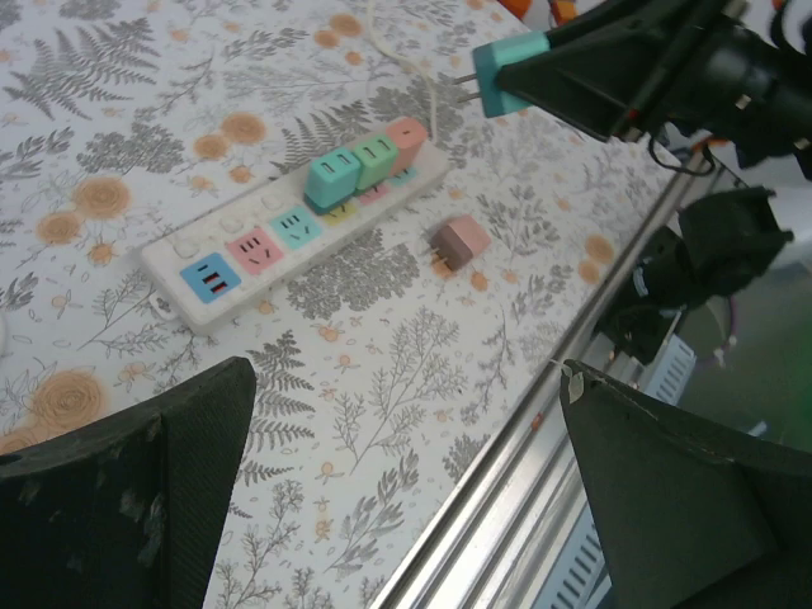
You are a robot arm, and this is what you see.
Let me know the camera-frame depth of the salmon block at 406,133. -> 452 millimetres
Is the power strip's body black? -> No, it's white.
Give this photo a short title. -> Colorful plugs and a power strip
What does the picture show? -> A black gripper holds a teal plug above a table with a botanical-print cover, where a white power strip holds several colored plugs and a pink one lies beside it.
